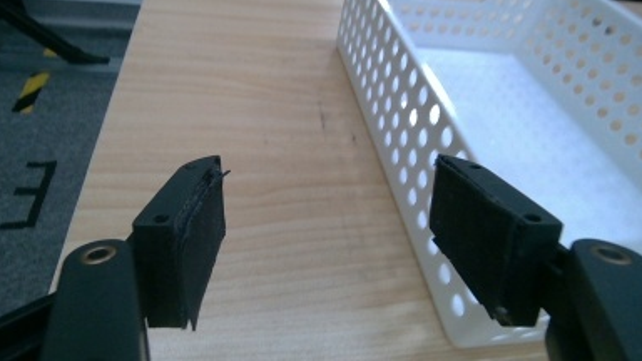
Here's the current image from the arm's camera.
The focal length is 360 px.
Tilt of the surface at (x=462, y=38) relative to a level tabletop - 82 deg
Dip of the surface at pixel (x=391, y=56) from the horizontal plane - 85 deg
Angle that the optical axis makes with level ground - 50 deg
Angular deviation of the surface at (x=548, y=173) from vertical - 89 deg
